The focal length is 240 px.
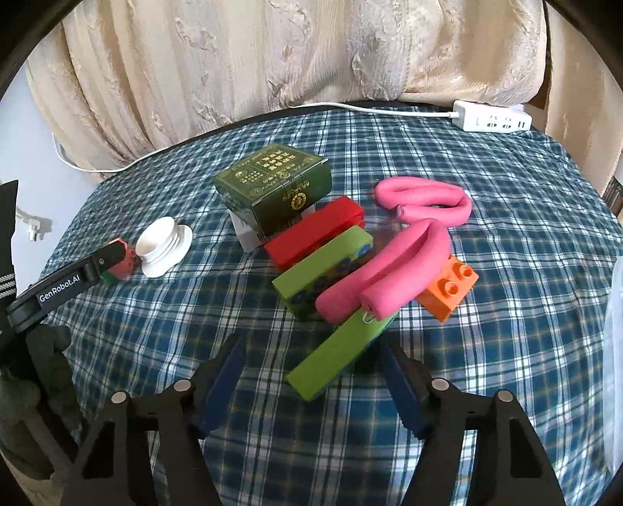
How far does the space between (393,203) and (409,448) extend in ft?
0.54

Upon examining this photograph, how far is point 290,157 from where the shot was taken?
162 mm

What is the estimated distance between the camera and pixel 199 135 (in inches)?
16.91

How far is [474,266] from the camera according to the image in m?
0.14

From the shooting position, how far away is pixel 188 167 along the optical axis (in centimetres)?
32.1

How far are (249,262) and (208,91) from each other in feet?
1.38

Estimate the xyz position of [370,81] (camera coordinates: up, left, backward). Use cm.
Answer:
(31.2, -9.3, -28.9)

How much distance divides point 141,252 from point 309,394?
194mm

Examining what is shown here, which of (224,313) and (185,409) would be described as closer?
(185,409)

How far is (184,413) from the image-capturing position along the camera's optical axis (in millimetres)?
60

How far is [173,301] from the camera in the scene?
0.17 meters

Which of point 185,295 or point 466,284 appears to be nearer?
point 466,284

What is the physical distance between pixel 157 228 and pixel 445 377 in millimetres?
262

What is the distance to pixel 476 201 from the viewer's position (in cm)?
17.5

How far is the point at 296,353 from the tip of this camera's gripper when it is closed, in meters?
0.01

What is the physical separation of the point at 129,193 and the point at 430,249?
49.8 cm

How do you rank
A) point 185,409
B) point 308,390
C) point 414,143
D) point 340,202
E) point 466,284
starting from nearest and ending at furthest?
1. point 185,409
2. point 308,390
3. point 466,284
4. point 340,202
5. point 414,143

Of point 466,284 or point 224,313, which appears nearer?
point 466,284

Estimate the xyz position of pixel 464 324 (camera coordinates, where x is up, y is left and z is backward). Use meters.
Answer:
(-0.030, -0.091, -0.121)

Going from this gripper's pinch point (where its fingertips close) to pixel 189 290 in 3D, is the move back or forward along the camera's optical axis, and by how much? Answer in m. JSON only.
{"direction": "forward", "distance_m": 0.042}

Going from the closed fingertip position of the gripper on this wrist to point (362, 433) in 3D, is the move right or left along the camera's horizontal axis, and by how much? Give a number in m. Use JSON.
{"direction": "right", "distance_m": 0.024}

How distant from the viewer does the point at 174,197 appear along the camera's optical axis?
0.27 m

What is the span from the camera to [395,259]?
0.376ft

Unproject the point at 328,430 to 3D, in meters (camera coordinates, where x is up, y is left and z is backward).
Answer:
(-0.080, -0.008, -0.104)

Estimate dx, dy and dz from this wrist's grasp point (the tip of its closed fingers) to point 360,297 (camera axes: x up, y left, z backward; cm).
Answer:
(2.6, -2.0, 2.6)

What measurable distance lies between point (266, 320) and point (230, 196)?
88 mm

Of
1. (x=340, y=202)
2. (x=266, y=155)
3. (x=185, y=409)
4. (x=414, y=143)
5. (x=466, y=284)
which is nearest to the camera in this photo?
(x=185, y=409)
